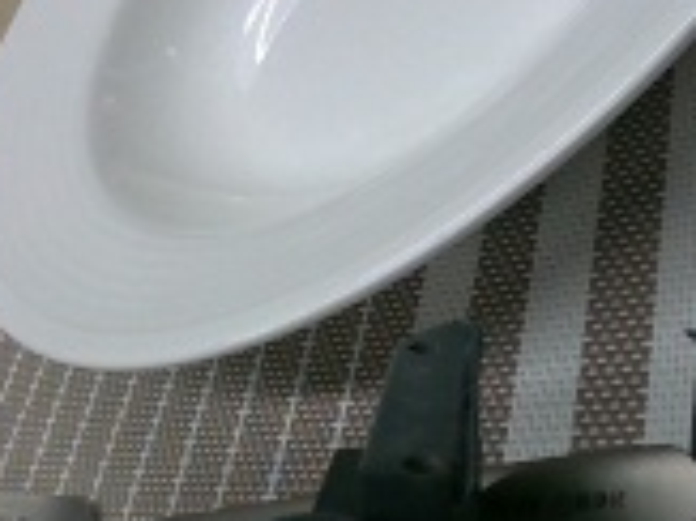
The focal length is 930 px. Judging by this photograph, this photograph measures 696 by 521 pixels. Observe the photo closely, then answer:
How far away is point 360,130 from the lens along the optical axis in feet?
0.65

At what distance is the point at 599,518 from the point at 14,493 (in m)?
0.16

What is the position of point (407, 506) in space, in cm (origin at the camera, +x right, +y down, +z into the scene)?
(0.5, 1.9, 7.1)

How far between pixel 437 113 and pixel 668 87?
4.8cm

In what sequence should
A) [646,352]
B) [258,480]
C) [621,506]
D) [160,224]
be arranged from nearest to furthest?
[621,506], [646,352], [258,480], [160,224]

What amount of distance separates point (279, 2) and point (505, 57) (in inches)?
3.32

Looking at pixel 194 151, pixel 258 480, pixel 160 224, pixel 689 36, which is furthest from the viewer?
pixel 194 151

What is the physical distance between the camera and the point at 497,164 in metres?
0.12

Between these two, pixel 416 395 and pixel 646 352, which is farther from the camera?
pixel 646 352

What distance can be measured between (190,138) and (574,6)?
0.10m

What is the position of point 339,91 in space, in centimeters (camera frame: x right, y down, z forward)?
(-0.1, -3.7, 21.2)

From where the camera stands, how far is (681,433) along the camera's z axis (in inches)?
4.76

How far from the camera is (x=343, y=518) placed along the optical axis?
0.07 m

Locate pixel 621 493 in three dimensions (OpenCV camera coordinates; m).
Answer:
(0.026, 0.022, 0.084)

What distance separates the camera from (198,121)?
0.762ft

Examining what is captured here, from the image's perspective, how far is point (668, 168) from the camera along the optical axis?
146 mm

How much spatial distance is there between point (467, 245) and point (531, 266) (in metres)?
0.02

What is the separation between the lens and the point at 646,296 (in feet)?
0.45

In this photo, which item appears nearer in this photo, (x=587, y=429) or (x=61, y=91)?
(x=587, y=429)

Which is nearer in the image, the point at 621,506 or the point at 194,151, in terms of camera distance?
the point at 621,506

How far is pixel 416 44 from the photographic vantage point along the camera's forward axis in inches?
7.95

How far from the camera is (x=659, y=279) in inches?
5.35

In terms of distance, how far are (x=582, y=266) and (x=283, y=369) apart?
64mm
